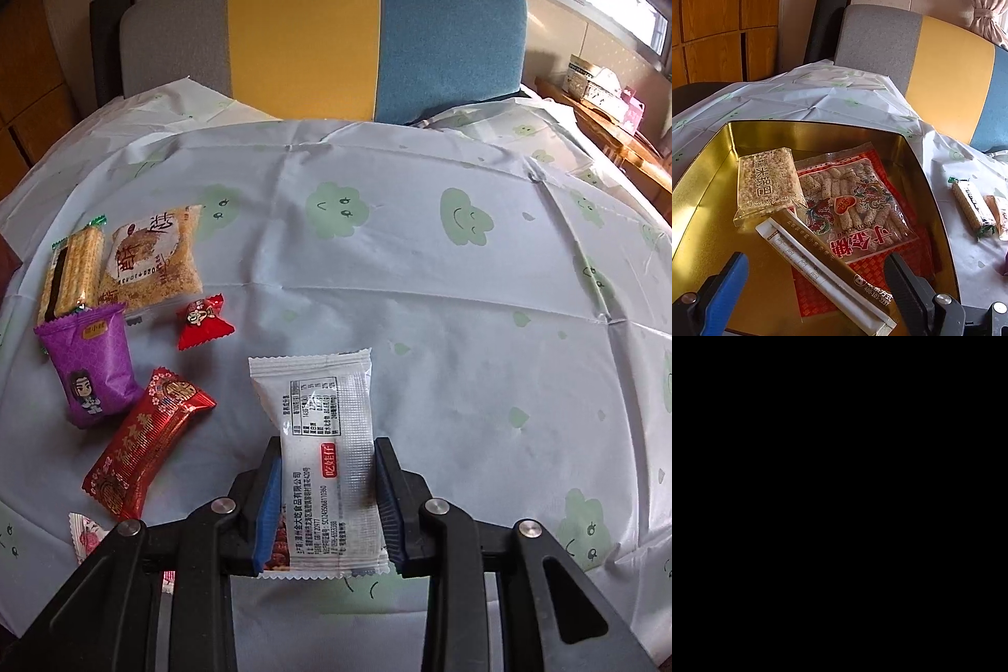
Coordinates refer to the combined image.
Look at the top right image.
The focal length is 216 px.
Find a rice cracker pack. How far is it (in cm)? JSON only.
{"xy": [767, 181], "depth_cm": 25.4}
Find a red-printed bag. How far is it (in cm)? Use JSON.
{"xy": [852, 204], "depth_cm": 23.5}
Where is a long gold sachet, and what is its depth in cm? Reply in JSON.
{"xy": [824, 274], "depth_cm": 18.1}
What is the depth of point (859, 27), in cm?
77.2
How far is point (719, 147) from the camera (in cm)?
29.2
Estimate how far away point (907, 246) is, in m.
0.200
